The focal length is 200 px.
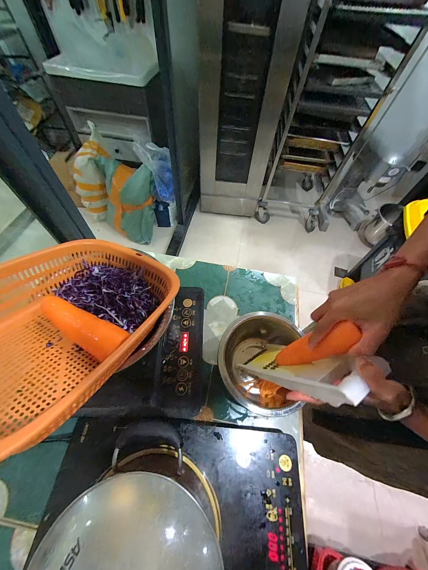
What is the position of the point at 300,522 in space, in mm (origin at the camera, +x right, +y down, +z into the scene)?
(139, 383, 328)

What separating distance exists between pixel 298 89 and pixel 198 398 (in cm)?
148.6

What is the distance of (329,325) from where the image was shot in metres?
0.29

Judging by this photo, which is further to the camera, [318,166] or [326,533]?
[318,166]

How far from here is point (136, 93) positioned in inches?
55.24

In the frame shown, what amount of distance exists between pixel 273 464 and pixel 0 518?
463 millimetres

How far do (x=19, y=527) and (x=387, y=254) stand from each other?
5.295 ft

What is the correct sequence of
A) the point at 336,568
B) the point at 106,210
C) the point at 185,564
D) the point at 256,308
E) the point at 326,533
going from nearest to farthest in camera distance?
the point at 185,564 → the point at 256,308 → the point at 336,568 → the point at 326,533 → the point at 106,210

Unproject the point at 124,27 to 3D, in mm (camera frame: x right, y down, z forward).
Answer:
(-752, -2168, 1717)

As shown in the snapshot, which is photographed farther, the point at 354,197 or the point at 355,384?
the point at 354,197

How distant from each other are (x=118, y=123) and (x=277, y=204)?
4.919 ft

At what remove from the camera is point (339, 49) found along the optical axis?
0.92 m

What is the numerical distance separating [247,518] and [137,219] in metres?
1.59

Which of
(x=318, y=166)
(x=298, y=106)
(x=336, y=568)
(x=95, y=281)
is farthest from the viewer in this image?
(x=318, y=166)

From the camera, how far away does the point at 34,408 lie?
0.25 m

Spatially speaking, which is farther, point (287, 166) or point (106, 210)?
point (106, 210)

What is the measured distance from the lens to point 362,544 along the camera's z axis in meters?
0.92

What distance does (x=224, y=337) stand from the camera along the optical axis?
43.3 cm

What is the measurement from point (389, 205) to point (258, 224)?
1.01 m

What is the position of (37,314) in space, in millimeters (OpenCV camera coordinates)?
(-303, 50, 350)

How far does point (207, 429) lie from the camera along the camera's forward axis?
0.38 meters

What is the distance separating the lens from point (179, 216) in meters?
1.72

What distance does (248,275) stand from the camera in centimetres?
61.8
